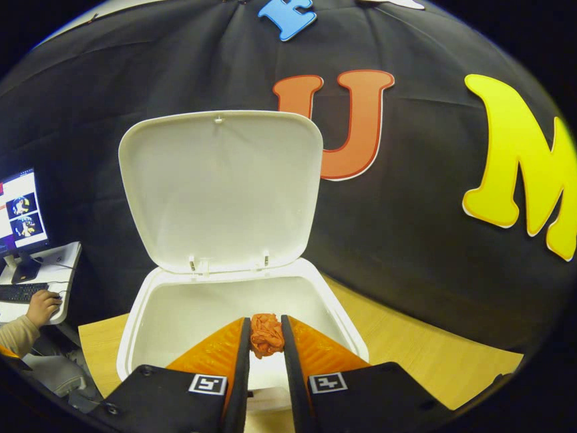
Of pixel 388,299 and pixel 349,129, the more remote from the camera is pixel 388,299.
Of pixel 111,97 and pixel 387,367, the more remote from the camera is pixel 111,97.
Of pixel 131,321 and pixel 421,210, the more remote from the camera is pixel 421,210.
The estimated depth of pixel 411,94 from the camera is 27.5 cm.
The direct distance between pixel 411,94 and pixel 388,299 works out to 50.7 cm.
Between pixel 111,97 and pixel 131,321, the distance is 89.9 cm.
